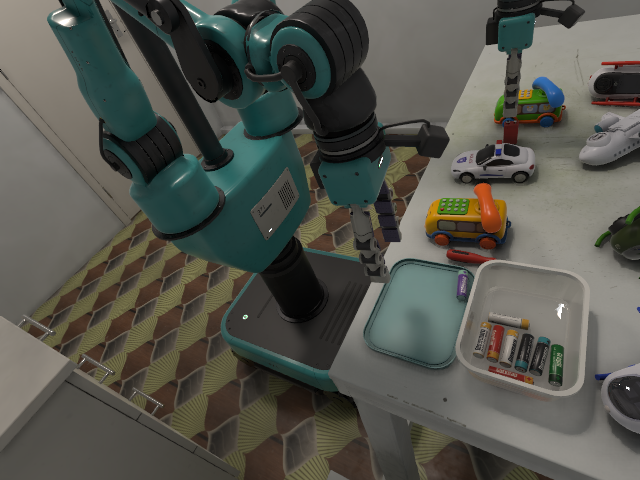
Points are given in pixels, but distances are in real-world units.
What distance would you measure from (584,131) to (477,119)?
21.8 centimetres

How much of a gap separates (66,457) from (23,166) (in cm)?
192.6

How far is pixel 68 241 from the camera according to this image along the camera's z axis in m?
2.237

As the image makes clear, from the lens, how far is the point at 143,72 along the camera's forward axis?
2478 mm

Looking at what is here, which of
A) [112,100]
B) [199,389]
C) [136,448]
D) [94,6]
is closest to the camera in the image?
[94,6]

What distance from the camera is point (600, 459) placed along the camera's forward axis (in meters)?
0.381

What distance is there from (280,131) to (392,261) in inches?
19.20

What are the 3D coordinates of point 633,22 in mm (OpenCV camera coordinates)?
(832, -578, 972)

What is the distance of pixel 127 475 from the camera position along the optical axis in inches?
30.84

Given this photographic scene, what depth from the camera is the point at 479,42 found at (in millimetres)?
1801

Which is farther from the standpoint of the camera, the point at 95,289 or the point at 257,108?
the point at 95,289

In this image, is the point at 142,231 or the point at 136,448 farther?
the point at 142,231

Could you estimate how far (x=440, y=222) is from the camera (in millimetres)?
614

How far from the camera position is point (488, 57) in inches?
42.23

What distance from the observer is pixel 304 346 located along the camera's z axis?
3.847 feet

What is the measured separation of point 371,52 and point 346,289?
4.893ft

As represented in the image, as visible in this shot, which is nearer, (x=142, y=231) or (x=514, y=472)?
(x=514, y=472)

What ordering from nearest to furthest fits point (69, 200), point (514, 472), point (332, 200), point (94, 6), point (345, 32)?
point (345, 32)
point (332, 200)
point (94, 6)
point (514, 472)
point (69, 200)

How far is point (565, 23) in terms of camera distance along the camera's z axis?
57.4 cm

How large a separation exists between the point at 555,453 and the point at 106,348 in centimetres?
189.4

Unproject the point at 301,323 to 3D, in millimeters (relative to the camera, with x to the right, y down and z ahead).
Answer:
(-63, 282, 1238)

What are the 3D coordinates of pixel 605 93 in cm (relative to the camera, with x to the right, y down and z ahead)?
(59.4, -30.5, 76.1)

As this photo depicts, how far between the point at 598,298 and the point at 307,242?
1444mm
